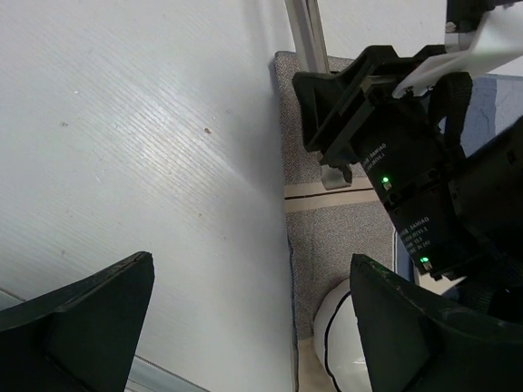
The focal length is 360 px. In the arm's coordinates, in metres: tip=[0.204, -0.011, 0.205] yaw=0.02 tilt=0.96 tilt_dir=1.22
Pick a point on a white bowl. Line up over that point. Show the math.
White bowl: at (342, 349)
Spot straight below the gripper: (160, 237)
Error right in the image ~ 0.201 m
Error up in the image ~ -0.133 m
Image right, in the arm's axes = (cos(yaw), sin(yaw)) = (cos(0.02), sin(0.02)) = (1.000, 0.020)
Image up, in the arm's axes = (-sin(yaw), cos(yaw)) = (-0.020, 1.000)
Move = error right * image right + error up * image up = 0.201 * (1.000, 0.020) + (-0.133) * (-0.020, 1.000) = (0.204, -0.129) m
Target = tip + move = (0.204, -0.011) + (0.204, -0.129) = (0.408, -0.140) m
Distance to move = sqrt(0.204**2 + (-0.129)**2) = 0.241 m
Lined up before moving (within 0.02 m)? 0.241 >= 0.02, so no
